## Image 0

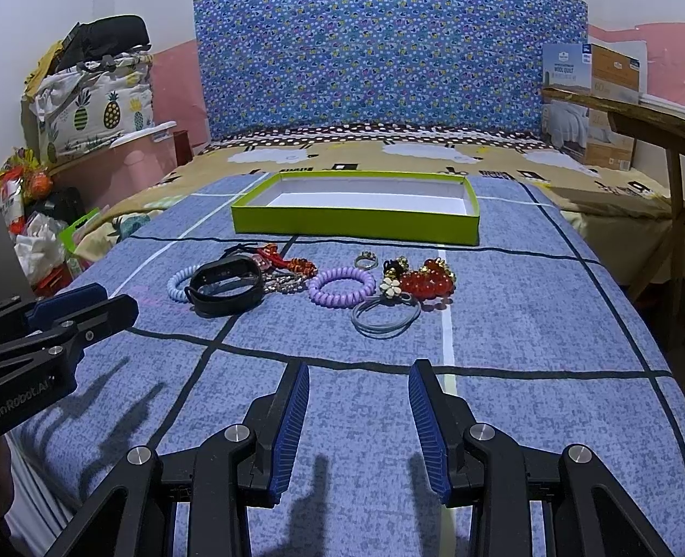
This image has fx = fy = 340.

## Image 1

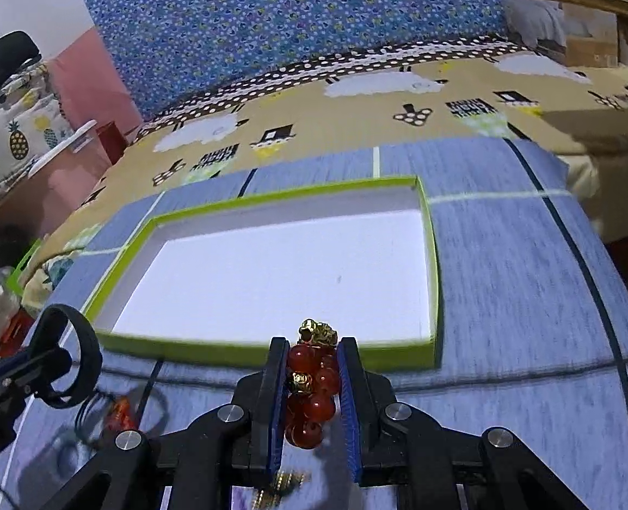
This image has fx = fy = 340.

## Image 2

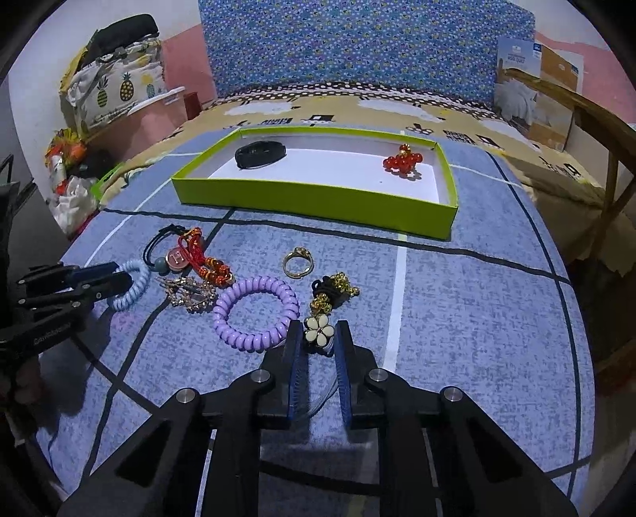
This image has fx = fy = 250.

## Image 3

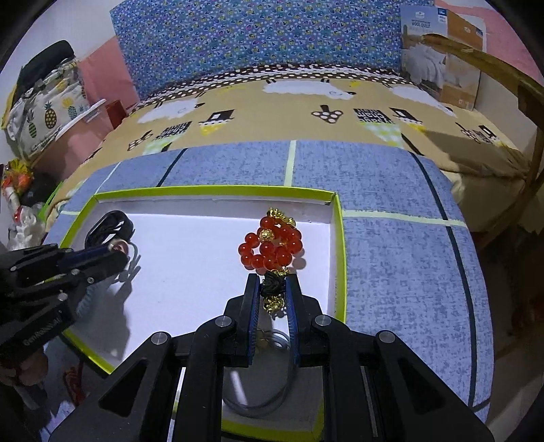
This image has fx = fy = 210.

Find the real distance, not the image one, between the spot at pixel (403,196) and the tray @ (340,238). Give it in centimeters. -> Approximately 10.5 centimetres.
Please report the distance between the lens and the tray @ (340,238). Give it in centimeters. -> Approximately 11.9 centimetres.
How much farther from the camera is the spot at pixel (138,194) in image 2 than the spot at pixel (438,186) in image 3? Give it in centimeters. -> 10.5 centimetres.
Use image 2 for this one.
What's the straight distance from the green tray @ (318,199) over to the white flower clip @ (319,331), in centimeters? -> Approximately 10.6 centimetres.
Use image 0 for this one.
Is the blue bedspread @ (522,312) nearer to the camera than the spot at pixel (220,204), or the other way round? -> The blue bedspread @ (522,312).
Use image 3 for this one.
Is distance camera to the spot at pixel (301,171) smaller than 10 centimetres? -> No.
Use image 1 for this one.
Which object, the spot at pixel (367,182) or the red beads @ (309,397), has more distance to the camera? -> The spot at pixel (367,182).
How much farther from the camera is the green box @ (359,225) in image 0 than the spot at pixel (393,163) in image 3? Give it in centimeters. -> 14.6 centimetres.
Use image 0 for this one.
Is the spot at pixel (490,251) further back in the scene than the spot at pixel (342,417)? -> Yes.
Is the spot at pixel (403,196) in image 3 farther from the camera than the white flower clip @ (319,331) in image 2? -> Yes.
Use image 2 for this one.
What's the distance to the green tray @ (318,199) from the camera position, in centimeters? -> Approximately 18.7 centimetres.
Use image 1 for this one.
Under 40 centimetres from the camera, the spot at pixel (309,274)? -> Yes.
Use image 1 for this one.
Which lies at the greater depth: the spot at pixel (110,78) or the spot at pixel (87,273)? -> The spot at pixel (110,78).
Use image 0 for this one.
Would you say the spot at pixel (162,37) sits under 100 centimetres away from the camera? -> No.
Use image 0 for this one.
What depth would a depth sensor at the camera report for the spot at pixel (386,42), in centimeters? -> Approximately 123.1 centimetres.
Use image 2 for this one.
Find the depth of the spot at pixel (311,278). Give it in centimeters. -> Approximately 16.1 centimetres.
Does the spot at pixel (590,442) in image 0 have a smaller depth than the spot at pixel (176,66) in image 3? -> Yes.
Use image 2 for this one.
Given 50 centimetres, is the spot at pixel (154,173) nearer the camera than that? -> Yes.
